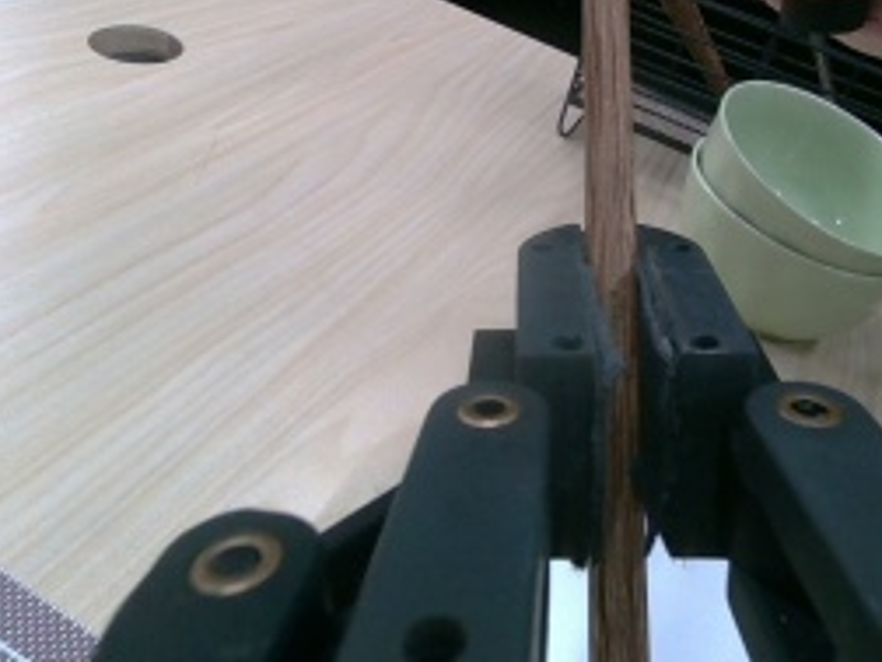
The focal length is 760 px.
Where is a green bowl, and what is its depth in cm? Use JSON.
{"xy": [803, 299], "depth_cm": 33.7}
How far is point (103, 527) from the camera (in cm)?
21.7
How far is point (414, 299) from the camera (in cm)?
32.9
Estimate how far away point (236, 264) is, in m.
0.316
